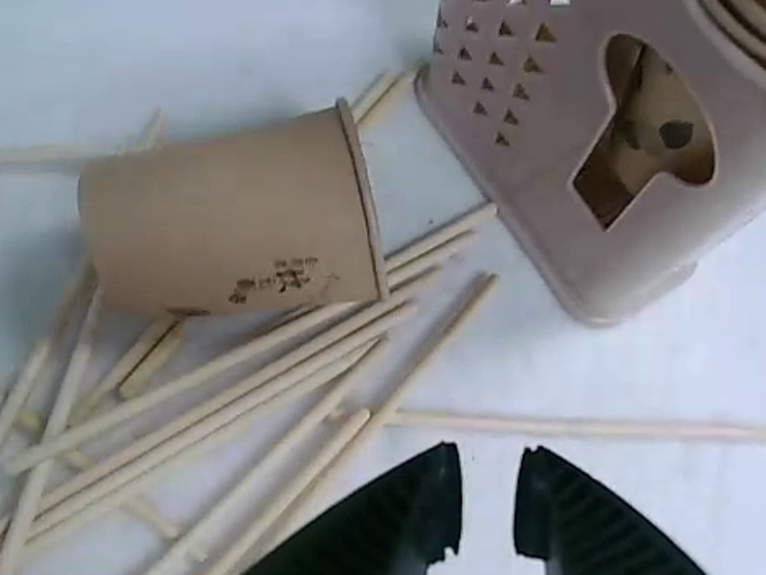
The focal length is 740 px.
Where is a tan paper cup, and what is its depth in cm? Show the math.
Position in the image: (253, 219)
Endpoints: (95, 265), (371, 196)
Apparent size = √((371 - 95)² + (265 - 196)²) = 284 px
Physical size ≈ 8.8 cm
Distance = focal length × physical size / apparent size = 740 × 8.8 / 284 = 22.9 cm
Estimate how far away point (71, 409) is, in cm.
26.3
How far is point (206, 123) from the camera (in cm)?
30.8
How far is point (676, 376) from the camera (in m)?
0.318
